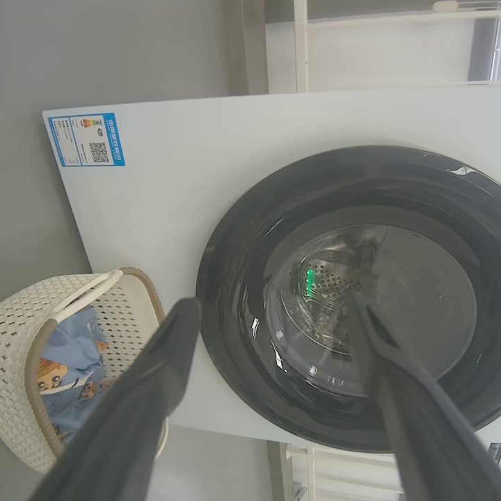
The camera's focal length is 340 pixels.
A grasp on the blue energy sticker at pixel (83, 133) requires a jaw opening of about 65 mm.
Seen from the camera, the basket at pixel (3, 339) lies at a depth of 348 mm.
